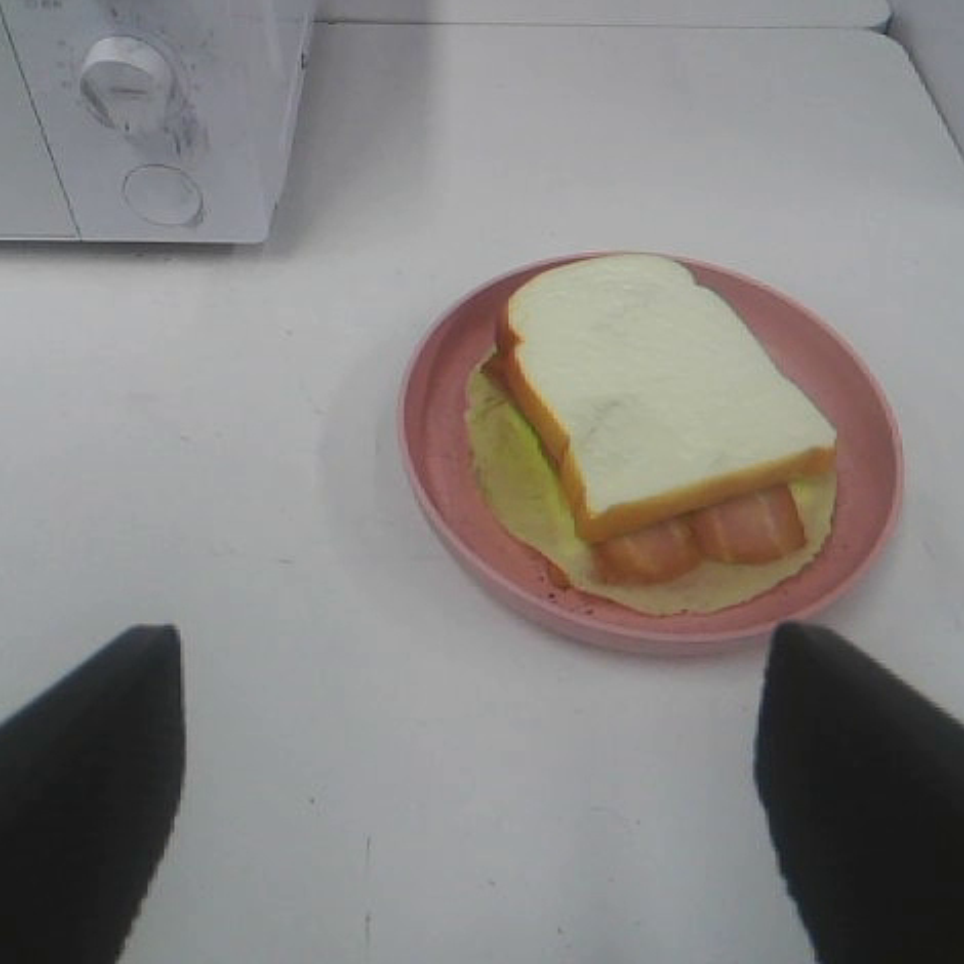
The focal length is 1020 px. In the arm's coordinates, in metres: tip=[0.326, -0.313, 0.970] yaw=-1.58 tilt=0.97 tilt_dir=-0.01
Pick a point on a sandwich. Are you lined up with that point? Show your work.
Sandwich: pixel (659, 386)
Where the gripper would land, going straight down: below the picture
Error right in the picture ≈ 0.081 m
Error up in the picture ≈ 0.210 m
Picture right, in the arm's axes = (cos(yaw), sin(yaw)) = (cos(-1.58), sin(-1.58)) = (-0.009, -1.000)
Picture up, in the arm's axes = (-sin(yaw), cos(yaw)) = (1.000, -0.009)
Move = error right × picture right + error up × picture up = 0.081 × (-0.009, -1.000) + 0.210 × (1.000, -0.009) = (0.209, -0.083) m
Target = tip + move = (0.326, -0.313) + (0.209, -0.083) = (0.535, -0.396) m
Distance to move = √(0.209² + (-0.083)²) = 0.225 m
Lined up (within 0.02 m)? 0.225 ≥ 0.02, so no
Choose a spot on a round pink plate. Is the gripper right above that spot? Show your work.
Round pink plate: pixel (854, 495)
Where the gripper would land, going straight down: below the picture
Error right in the picture ≈ 0.163 m
Error up in the picture ≈ 0.178 m
Picture right, in the arm's axes = (cos(yaw), sin(yaw)) = (cos(-1.58), sin(-1.58)) = (-0.009, -1.000)
Picture up, in the arm's axes = (-sin(yaw), cos(yaw)) = (1.000, -0.009)
Move = error right × picture right + error up × picture up = 0.163 × (-0.009, -1.000) + 0.178 × (1.000, -0.009) = (0.177, -0.165) m
Target = tip + move = (0.326, -0.313) + (0.177, -0.165) = (0.503, -0.478) m
Distance to move = √(0.177² + (-0.165)²) = 0.242 m
Lined up (within 0.02 m)? 0.242 ≥ 0.02, so no
